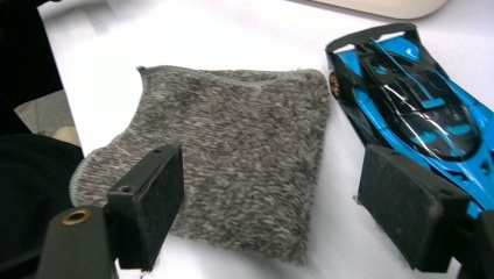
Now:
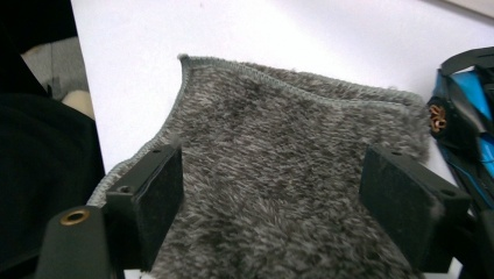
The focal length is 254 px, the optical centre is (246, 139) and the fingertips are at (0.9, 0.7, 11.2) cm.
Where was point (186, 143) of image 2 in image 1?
[149, 130]
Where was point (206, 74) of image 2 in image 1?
[159, 78]
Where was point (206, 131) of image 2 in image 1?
[163, 119]
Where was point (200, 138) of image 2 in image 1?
[159, 124]
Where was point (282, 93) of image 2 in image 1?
[217, 83]
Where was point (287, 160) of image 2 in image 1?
[224, 128]
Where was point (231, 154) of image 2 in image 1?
[182, 131]
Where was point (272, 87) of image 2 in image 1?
[209, 80]
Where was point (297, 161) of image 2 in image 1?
[231, 127]
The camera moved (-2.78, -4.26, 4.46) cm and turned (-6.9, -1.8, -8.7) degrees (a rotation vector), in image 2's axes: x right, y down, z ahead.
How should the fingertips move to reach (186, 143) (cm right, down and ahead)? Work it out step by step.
Same point in image 1: (149, 130)
Lens distortion: small
Without the rotation = (149, 130) rotated by (6.9, 1.8, 8.7) degrees = (161, 85)
Parallax in y = 85 - 143 = -58 px
Pixels from centre = 85 - 139 = -54 px
Depth = (focal length * move down - pixels from centre * move ahead) / parallax = (254 * (-4.26) - (-54) * 4.46) / (-58) = (-1082.04 - (-240.84)) / (-58) = -841.2 / (-58) = 14.5 cm
Right of the camera = (x - centre x) * depth / focal length = (186 - 246) * 14.5 / 254 = -3.4 cm
Down from the camera = (y - centre y) * depth / focal length = (143 - 139) * 14.5 / 254 = 0.2 cm
Offset = (right, down, depth) - fingertips = (-3.4, 0.2, 14.5) - (0.9, 0.7, 11.2) = (-4.3, -0.5, 3.3) cm
Between the fingers? no
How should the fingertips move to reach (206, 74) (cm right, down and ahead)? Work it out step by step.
Same point in image 1: (159, 78)
Lens distortion: small
Without the rotation = (159, 78) rotated by (6.9, 1.8, 8.7) degrees = (177, 33)
Parallax in y = 33 - 74 = -41 px
Pixels from centre = 33 - 139 = -106 px
Depth = (focal length * move down - pixels from centre * move ahead) / parallax = (254 * (-4.26) - (-106) * 4.46) / (-41) = (-1082.04 - (-472.76)) / (-41) = -609.28 / (-41) = 14.9 cm
Right of the camera = (x - centre x) * depth / focal length = (206 - 246) * 14.9 / 254 = -2.3 cm
Down from the camera = (y - centre y) * depth / focal length = (74 - 139) * 14.9 / 254 = -3.8 cm
Offset = (right, down, depth) - fingertips = (-2.3, -3.8, 14.9) - (0.9, 0.7, 11.2) = (-3.2, -4.5, 3.7) cm
Between the fingers? no
